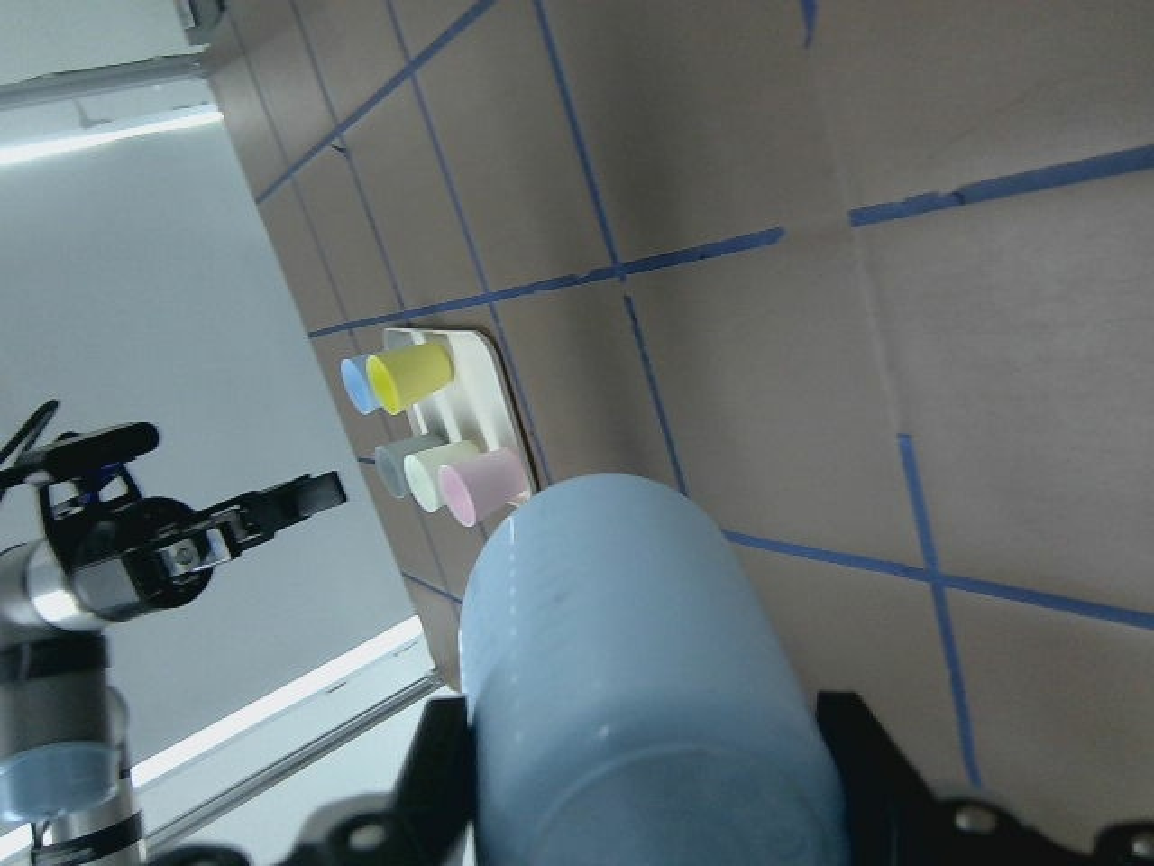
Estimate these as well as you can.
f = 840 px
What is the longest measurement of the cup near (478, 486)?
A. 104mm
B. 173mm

A. 104mm

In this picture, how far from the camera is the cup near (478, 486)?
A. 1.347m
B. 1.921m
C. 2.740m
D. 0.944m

D. 0.944m

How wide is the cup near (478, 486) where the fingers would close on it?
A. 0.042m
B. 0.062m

B. 0.062m

